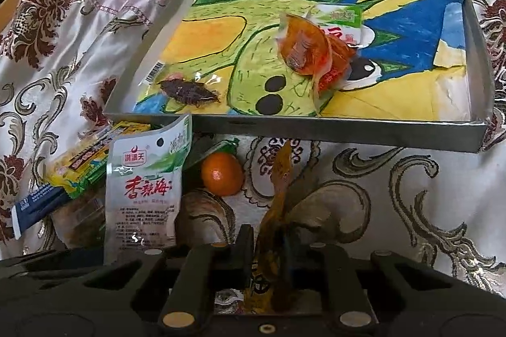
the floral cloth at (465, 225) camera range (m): 0.130
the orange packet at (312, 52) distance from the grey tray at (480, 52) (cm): 12.5
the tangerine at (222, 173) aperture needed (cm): 3.2
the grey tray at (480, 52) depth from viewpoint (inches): 6.6
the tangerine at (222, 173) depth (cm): 21.7
